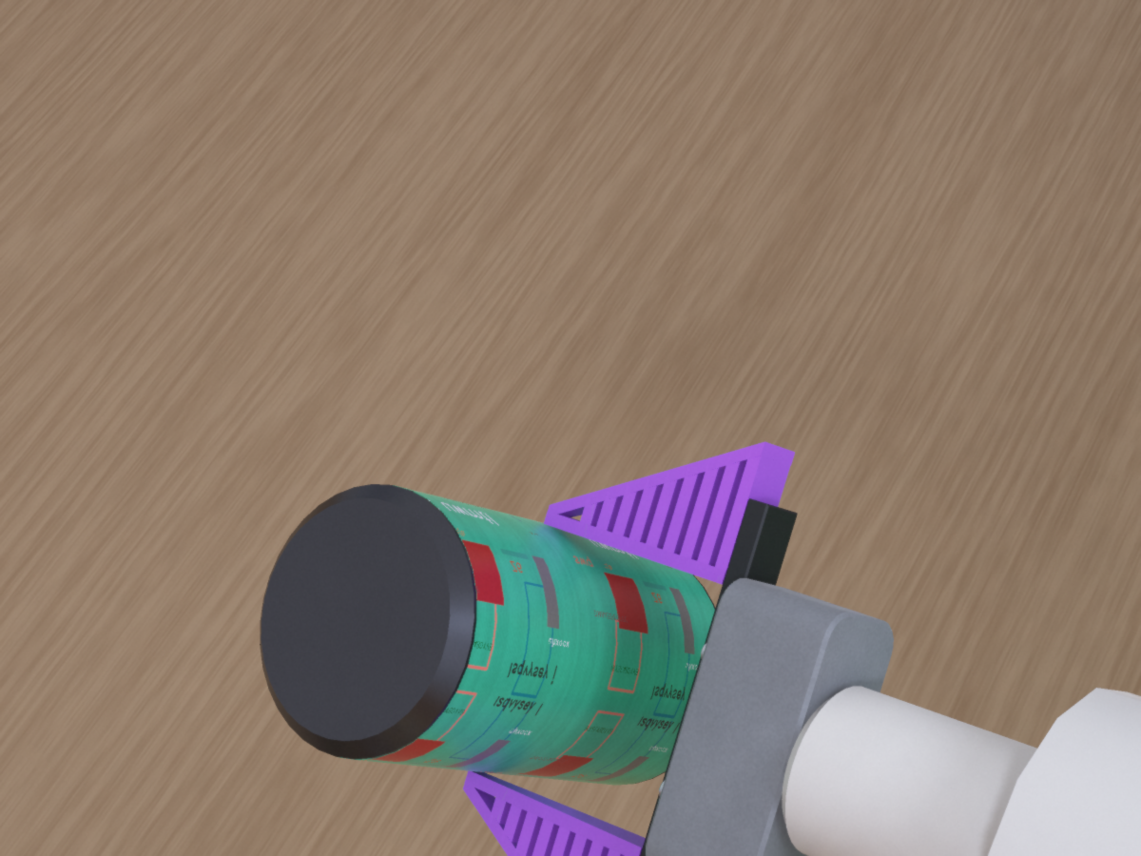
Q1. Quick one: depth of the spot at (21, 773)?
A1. 188.5 centimetres

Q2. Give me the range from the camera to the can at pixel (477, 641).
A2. 54.3 centimetres

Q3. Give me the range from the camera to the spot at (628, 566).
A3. 61.3 centimetres

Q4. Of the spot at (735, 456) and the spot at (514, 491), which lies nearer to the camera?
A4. the spot at (735, 456)

